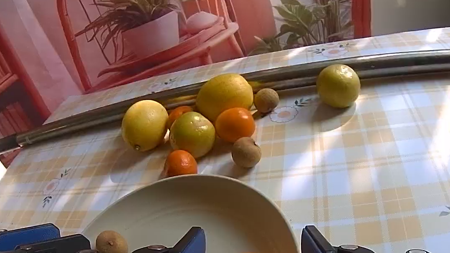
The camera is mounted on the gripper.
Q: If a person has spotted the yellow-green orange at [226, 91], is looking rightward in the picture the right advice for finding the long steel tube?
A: Yes
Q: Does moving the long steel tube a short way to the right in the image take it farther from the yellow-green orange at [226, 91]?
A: Yes
